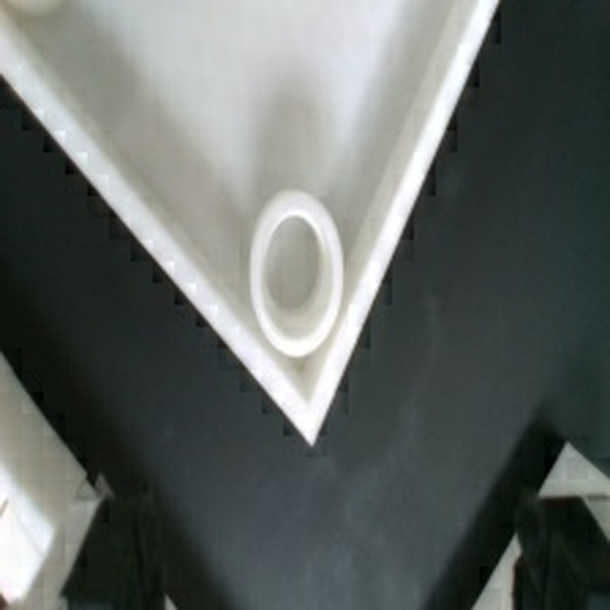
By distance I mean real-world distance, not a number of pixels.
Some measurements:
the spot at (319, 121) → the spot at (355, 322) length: 0.049 meters
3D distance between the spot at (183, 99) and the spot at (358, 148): 0.068 meters
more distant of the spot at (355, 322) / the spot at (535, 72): the spot at (535, 72)
